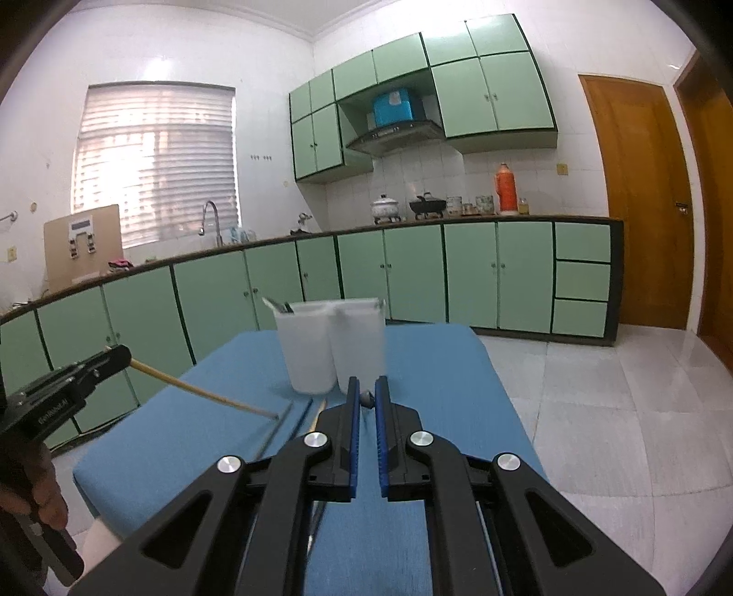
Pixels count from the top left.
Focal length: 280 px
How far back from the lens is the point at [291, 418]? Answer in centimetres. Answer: Approx. 33.5 cm.
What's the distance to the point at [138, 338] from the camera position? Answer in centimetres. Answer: Approx. 112.1 cm.
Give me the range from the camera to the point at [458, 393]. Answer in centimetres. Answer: Approx. 35.0 cm.
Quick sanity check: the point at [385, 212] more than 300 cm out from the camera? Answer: No.
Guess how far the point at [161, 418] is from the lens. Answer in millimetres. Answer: Approx. 328 mm.
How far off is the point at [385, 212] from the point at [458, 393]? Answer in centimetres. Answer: Approx. 204.5 cm.
